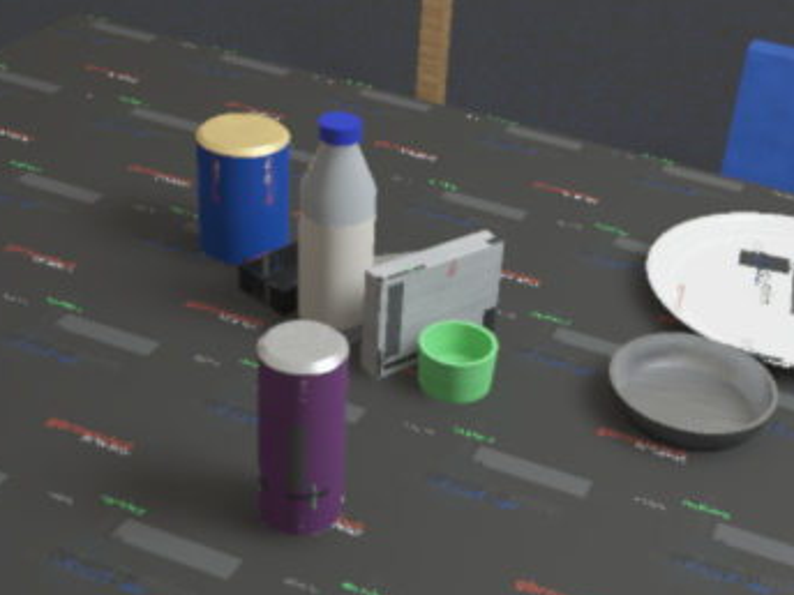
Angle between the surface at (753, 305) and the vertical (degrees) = 90
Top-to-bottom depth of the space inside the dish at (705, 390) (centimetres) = 2.3
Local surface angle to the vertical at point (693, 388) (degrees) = 90
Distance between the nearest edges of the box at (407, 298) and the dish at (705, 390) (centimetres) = 10.4
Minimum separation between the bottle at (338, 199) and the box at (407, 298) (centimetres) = 2.9
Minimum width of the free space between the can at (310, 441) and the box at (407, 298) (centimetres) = 12.8
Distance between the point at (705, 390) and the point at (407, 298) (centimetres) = 24.0
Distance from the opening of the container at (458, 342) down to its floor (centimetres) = 2.7
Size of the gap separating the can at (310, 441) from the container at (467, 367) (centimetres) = 12.8
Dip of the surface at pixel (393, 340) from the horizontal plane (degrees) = 90
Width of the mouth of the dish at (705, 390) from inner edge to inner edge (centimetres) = 11.8
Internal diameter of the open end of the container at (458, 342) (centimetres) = 5.1
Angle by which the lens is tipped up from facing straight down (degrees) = 58
